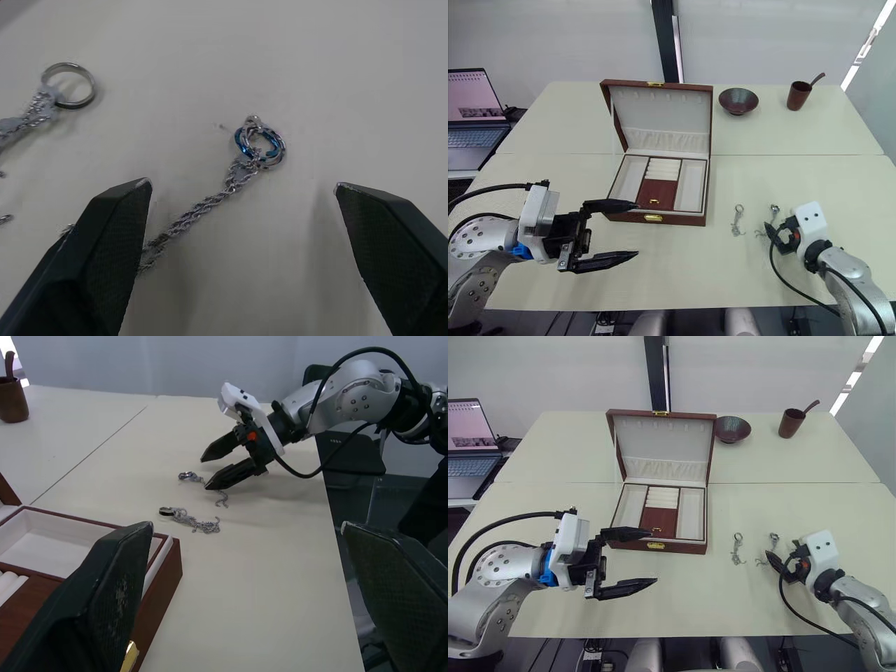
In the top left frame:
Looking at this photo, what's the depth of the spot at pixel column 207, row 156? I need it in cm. Estimated at 13.2 cm.
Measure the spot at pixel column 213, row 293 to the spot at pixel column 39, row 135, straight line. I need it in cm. roughly 10.8 cm
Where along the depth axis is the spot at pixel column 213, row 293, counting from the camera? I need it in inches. It's 4.1 in away.
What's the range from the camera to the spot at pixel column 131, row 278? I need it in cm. It's 8.0 cm away.
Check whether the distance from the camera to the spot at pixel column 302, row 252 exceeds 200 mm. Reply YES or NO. NO
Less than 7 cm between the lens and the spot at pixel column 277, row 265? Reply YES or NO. NO
